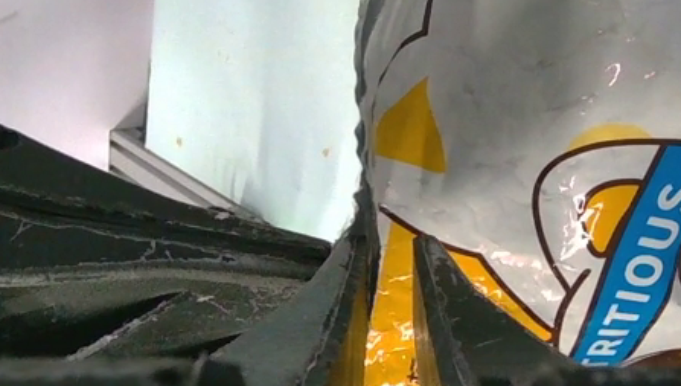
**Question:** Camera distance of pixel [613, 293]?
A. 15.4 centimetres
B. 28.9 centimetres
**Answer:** A. 15.4 centimetres

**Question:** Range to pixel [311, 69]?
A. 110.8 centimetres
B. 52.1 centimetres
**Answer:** B. 52.1 centimetres

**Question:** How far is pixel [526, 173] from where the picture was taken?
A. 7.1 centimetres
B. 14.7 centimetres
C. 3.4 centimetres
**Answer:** B. 14.7 centimetres

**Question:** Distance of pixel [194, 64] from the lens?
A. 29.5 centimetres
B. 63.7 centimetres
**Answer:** B. 63.7 centimetres

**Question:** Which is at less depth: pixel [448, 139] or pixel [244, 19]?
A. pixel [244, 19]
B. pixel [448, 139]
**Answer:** B. pixel [448, 139]

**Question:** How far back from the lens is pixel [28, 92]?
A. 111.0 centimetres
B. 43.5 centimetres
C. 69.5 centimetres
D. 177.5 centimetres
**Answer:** C. 69.5 centimetres

